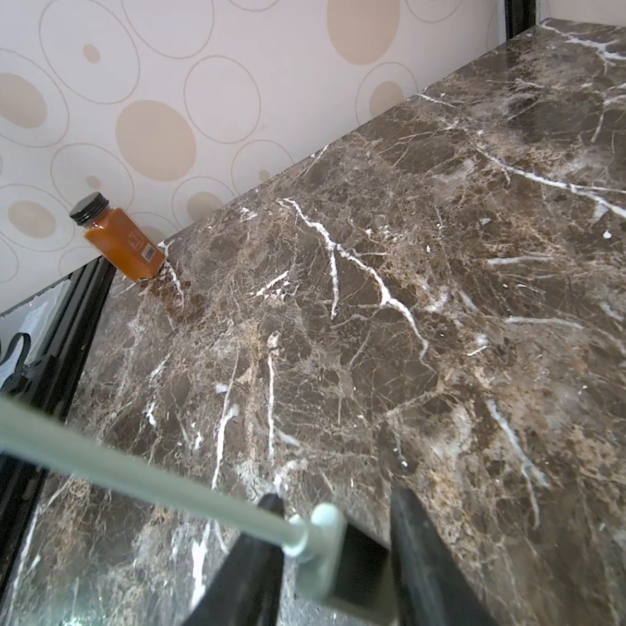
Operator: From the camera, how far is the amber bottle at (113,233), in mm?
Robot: 419
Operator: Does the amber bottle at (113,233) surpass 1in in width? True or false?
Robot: True.
